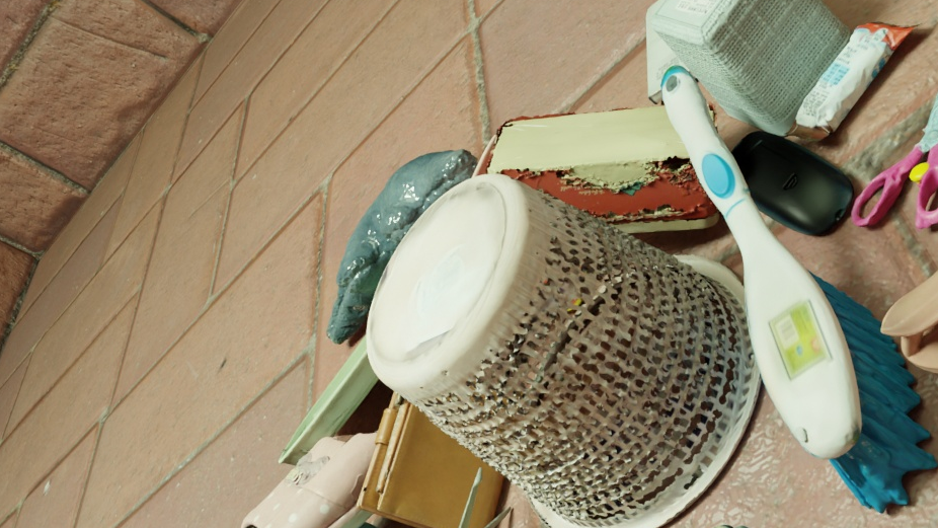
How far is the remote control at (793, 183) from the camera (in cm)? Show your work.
Edge pixels: (731, 152), (846, 215)
Actual size across the line of sight ≈ 9.2 cm
Size in pixels = √((846 − 731)² + (215 − 152)²) = 131 px
Focal length ≈ 930 px
Depth = focal length × actual size ÷ size in pixels = 930 × 9.2 ÷ 131 = 65.3 cm
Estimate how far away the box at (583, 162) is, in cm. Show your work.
Edge pixels: (475, 174), (688, 159)
Actual size across the line of sight ≈ 15.8 cm
Size in pixels = √((688 − 475)² + (174 − 159)²) = 214 px
Depth = focal length × actual size ÷ size in pixels = 930 × 15.8 ÷ 214 = 68.7 cm
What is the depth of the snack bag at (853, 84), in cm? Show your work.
Edge pixels: (888, 24), (799, 139)
Actual size across the line of sight ≈ 10.1 cm
Size in pixels = √((888 − 799)² + (139 − 24)²) = 145 px
Depth = focal length × actual size ÷ size in pixels = 930 × 10.1 ÷ 145 = 64.8 cm
